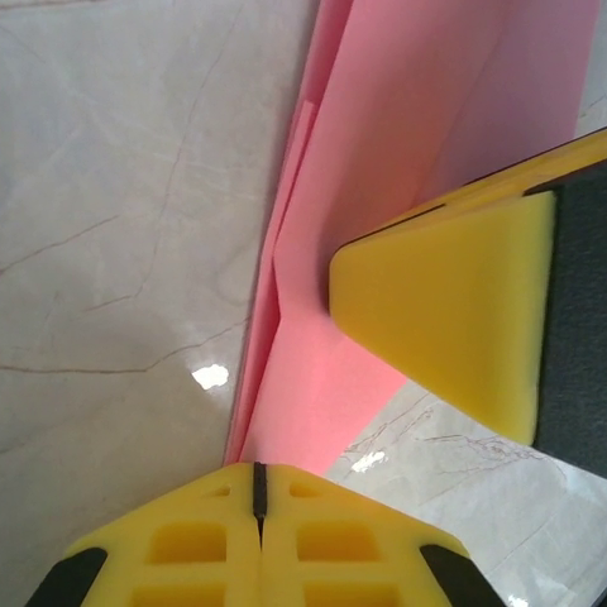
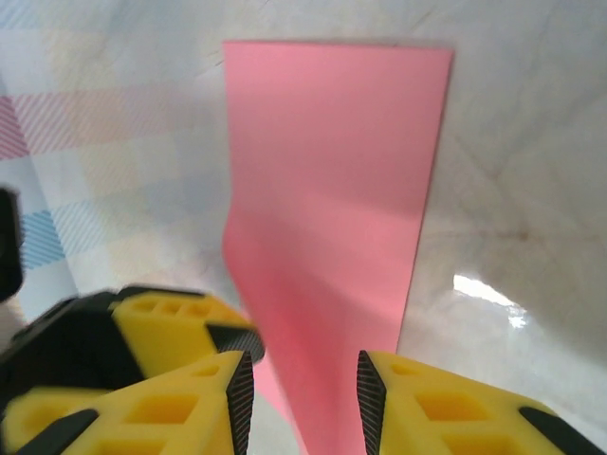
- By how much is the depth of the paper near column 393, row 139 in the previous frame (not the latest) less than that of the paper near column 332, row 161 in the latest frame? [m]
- 0.027 m
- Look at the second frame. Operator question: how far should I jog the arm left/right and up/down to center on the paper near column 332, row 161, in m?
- 0.009 m right, then 0.037 m up
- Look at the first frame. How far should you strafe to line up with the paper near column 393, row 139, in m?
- 0.026 m right
